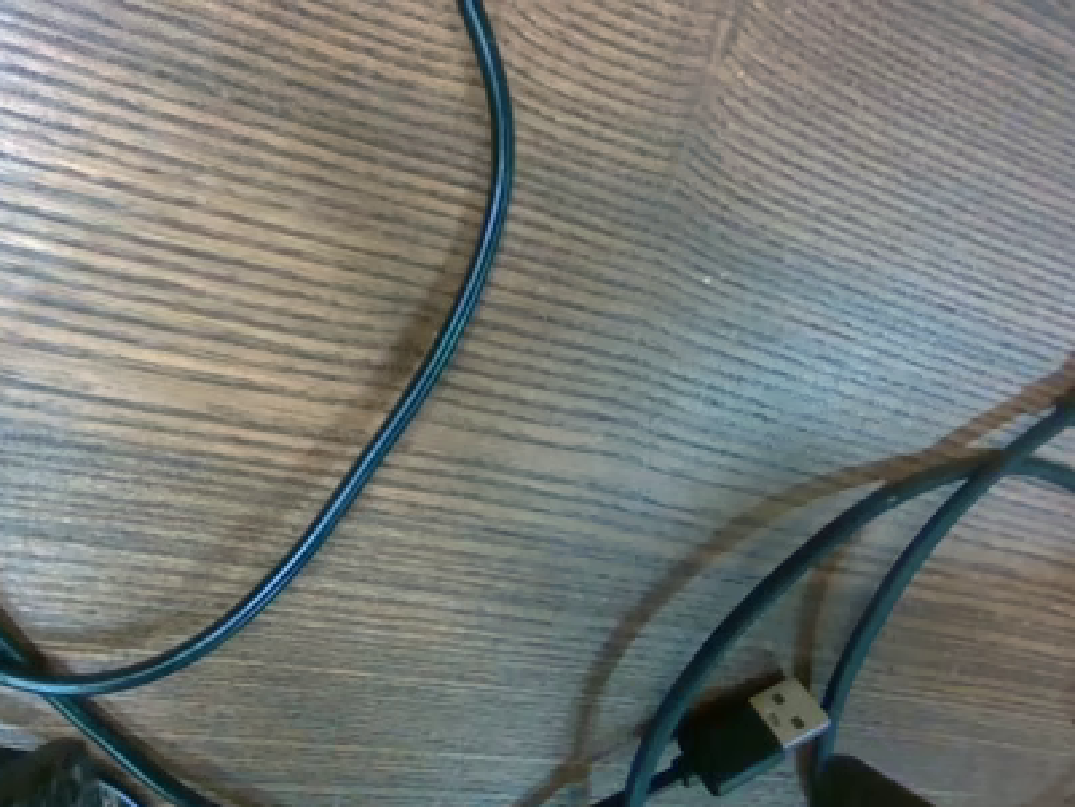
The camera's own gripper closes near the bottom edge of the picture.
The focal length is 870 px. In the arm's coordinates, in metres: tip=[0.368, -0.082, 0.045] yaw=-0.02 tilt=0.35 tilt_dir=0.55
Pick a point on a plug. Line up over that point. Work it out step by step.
Plug: at (741, 735)
Where the gripper would land: (362, 596)
Gap right in the image ≈ 0.074 m
Gap up in the image ≈ -0.036 m
Image right, in the arm's axes = (cos(yaw), sin(yaw)) = (cos(-0.02), sin(-0.02)) = (1.000, -0.020)
Image up, in the arm's axes = (-sin(yaw), cos(yaw)) = (0.020, 1.000)
Move = gap right * image right + gap up * image up = 0.074 * (1.000, -0.020) + (-0.036) * (0.020, 1.000) = (0.073, -0.037) m
New position = tip + move = (0.368, -0.082) + (0.073, -0.037) = (0.441, -0.119) m
Distance to move = sqrt(0.073^2 + (-0.037)^2) = 0.082 m
Lined up already (within 0.02 m)? 0.082 >= 0.02, so no
